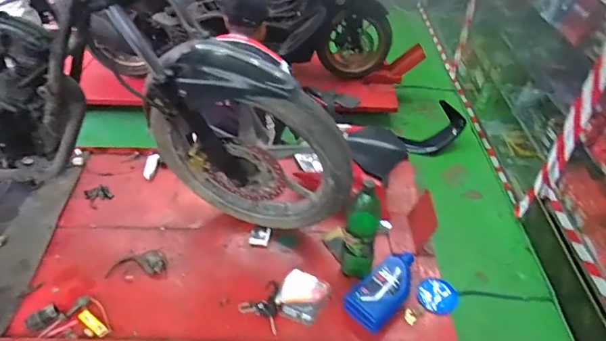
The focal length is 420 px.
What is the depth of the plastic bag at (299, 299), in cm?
108.1
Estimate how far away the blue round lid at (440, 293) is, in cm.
108.8
